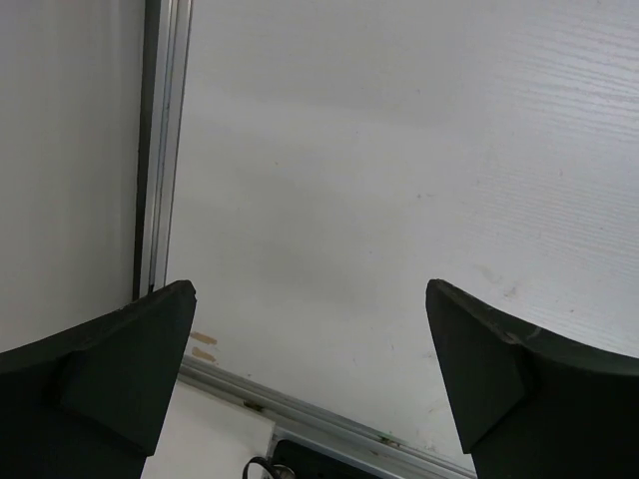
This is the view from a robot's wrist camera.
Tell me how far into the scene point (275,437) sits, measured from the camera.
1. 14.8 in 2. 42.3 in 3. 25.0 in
1
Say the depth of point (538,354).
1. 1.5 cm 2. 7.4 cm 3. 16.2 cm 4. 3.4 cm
2
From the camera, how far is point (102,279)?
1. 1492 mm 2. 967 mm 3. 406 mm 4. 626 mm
3
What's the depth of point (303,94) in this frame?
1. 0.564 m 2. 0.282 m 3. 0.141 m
2
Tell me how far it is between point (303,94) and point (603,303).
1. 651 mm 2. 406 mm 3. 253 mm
3
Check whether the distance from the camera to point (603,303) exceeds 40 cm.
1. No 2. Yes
1
